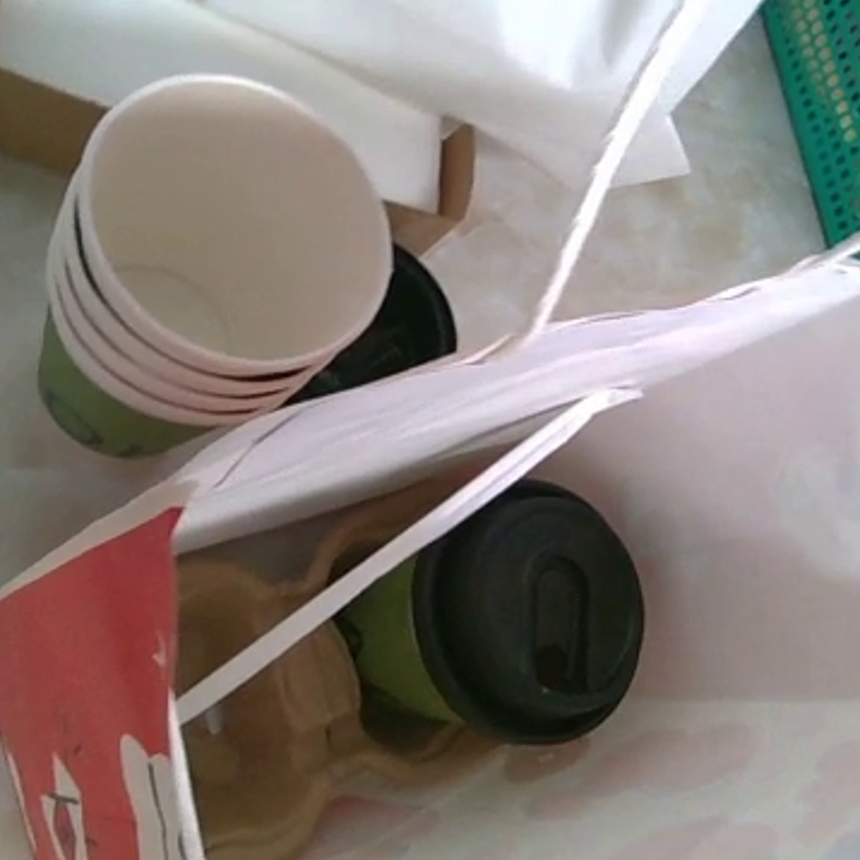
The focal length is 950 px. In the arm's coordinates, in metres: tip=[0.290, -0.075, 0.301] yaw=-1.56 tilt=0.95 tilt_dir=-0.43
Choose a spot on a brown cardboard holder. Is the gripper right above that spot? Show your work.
Brown cardboard holder: pixel (248, 717)
Spot straight below the gripper: (156, 764)
Error right in the picture ≈ 0.078 m
Error up in the picture ≈ 0.019 m
Picture right, in the arm's axes = (cos(yaw), sin(yaw)) = (cos(-1.56), sin(-1.56)) = (0.011, -1.000)
Picture up, in the arm's axes = (-sin(yaw), cos(yaw)) = (1.000, 0.011)
Move = error right × picture right + error up × picture up = 0.078 × (0.011, -1.000) + 0.019 × (1.000, 0.011) = (0.020, -0.078) m
Goal = tip + move = (0.290, -0.075) + (0.020, -0.078) = (0.310, -0.153) m
Distance to move = √(0.020² + (-0.078)²) = 0.081 m
Lined up (within 0.02 m)? 0.081 ≥ 0.02, so no
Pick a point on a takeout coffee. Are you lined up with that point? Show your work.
Takeout coffee: pixel (503, 608)
Spot straight below the gripper: (156, 764)
Error right in the picture ≈ 0.125 m
Error up in the picture ≈ 0.049 m
Picture right, in the arm's axes = (cos(yaw), sin(yaw)) = (cos(-1.56), sin(-1.56)) = (0.011, -1.000)
Picture up, in the arm's axes = (-sin(yaw), cos(yaw)) = (1.000, 0.011)
Move = error right × picture right + error up × picture up = 0.125 × (0.011, -1.000) + 0.049 × (1.000, 0.011) = (0.050, -0.124) m
Goal = tip + move = (0.290, -0.075) + (0.050, -0.124) = (0.340, -0.199) m
Distance to move = √(0.050² + (-0.124)²) = 0.134 m
Lined up (within 0.02 m)? 0.134 ≥ 0.02, so no
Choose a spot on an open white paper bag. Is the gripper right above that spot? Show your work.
Open white paper bag: pixel (813, 527)
Spot straight below the gripper: (156, 764)
Error right in the picture ≈ 0.189 m
Error up in the picture ≈ 0.068 m
Picture right, in the arm's axes = (cos(yaw), sin(yaw)) = (cos(-1.56), sin(-1.56)) = (0.011, -1.000)
Picture up, in the arm's axes = (-sin(yaw), cos(yaw)) = (1.000, 0.011)
Move = error right × picture right + error up × picture up = 0.189 × (0.011, -1.000) + 0.068 × (1.000, 0.011) = (0.070, -0.188) m
Goal = tip + move = (0.290, -0.075) + (0.070, -0.188) = (0.360, -0.263) m
Distance to move = √(0.070² + (-0.188)²) = 0.201 m
Lined up (within 0.02 m)? 0.201 ≥ 0.02, so no
